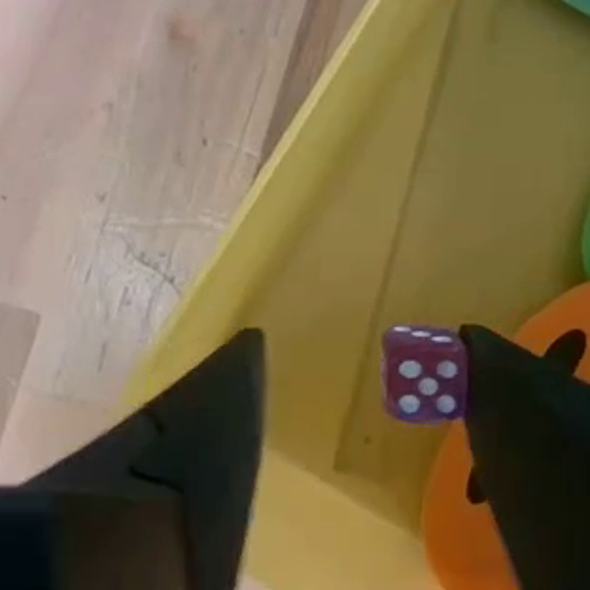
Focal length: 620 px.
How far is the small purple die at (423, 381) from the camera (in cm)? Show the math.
Physical size: about 1.6 cm
Opposite edges: (423, 326), (423, 422)
Apparent size = 422 - 326 = 96 px
Distance from the camera = focal length * physical size / apparent size = 620 * 1.6 / 96 = 10.3 cm
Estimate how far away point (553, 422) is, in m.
0.072
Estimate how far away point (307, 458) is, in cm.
17.0
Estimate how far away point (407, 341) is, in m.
0.104
